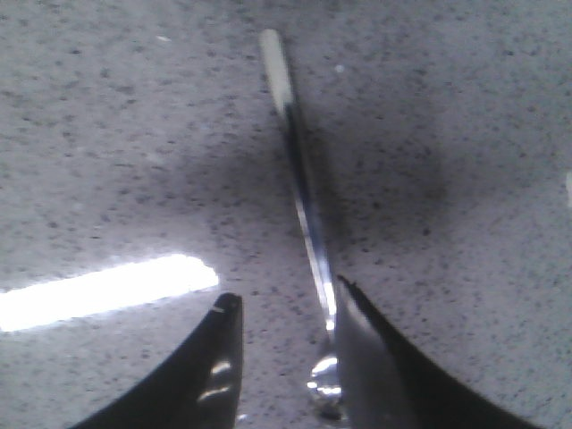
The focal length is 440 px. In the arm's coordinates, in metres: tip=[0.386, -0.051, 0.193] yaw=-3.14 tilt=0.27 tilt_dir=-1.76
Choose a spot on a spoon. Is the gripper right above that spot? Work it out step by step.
Spoon: pixel (324, 388)
Spot straight below the gripper: (283, 260)
Error right in the picture ≈ 0.018 m
Error up in the picture ≈ -0.061 m
Picture right, in the arm's axes = (cos(yaw), sin(yaw)) = (cos(-3.14), sin(-3.14)) = (-1.000, -0.002)
Picture up, in the arm's axes = (-sin(yaw), cos(yaw)) = (0.002, -1.000)
Move = error right · picture right + error up · picture up = 0.018 · (-1.000, -0.002) + (-0.061) · (0.002, -1.000) = (-0.018, 0.061) m
Target = tip + move = (0.386, -0.051) + (-0.018, 0.061) = (0.368, 0.010) m
Distance to move = √((-0.018)² + 0.061²) = 0.064 m
Lined up (within 0.02 m)? 0.064 ≥ 0.02, so no
